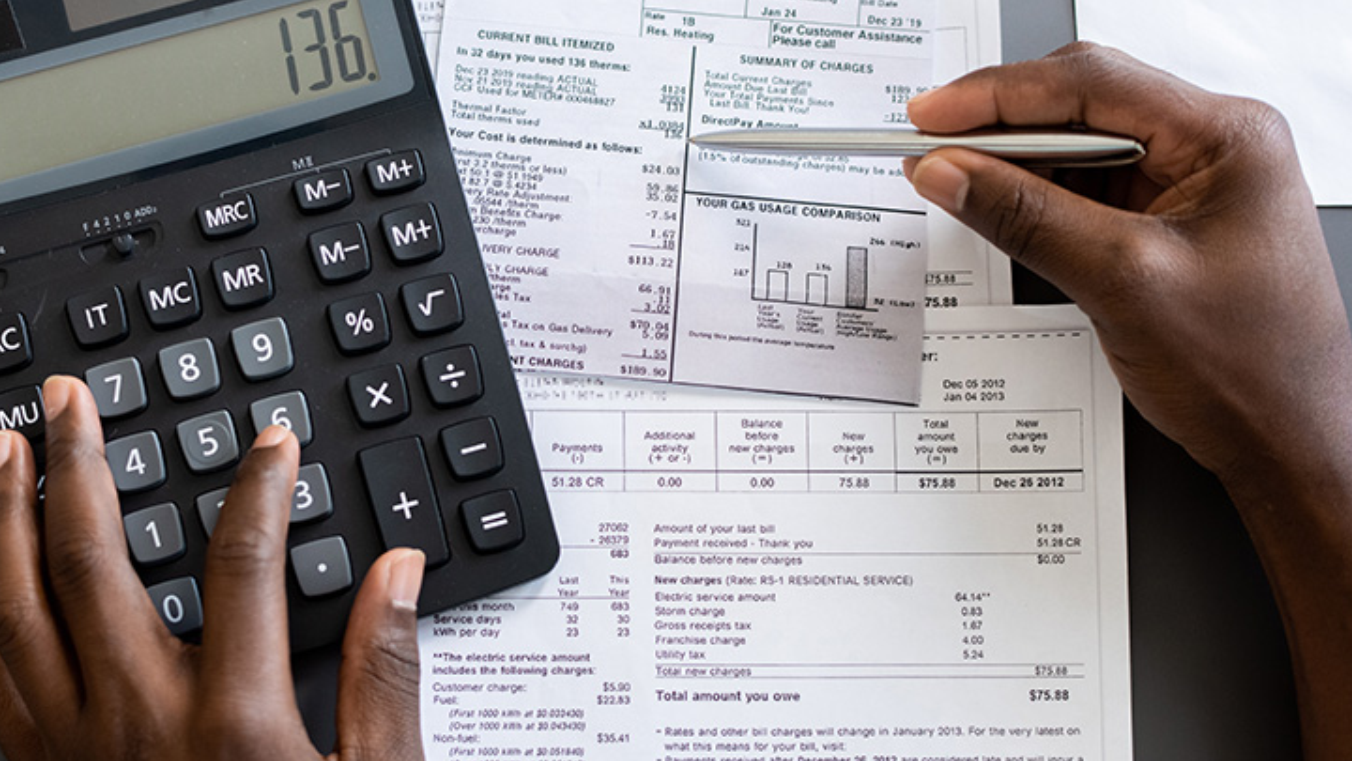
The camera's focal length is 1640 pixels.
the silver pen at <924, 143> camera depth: 494mm
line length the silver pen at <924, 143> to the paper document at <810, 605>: 145mm
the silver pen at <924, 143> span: 134mm
